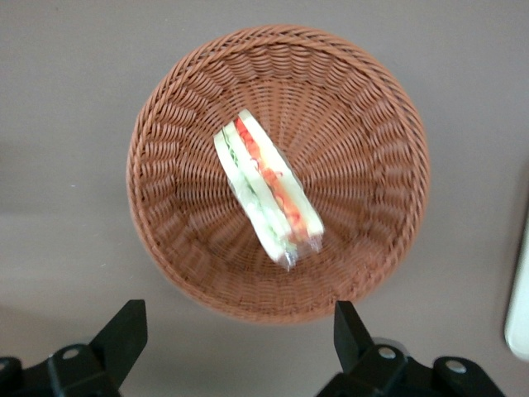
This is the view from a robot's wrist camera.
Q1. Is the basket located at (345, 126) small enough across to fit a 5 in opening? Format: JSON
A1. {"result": false}

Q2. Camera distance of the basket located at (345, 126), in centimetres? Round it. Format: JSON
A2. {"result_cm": 34}

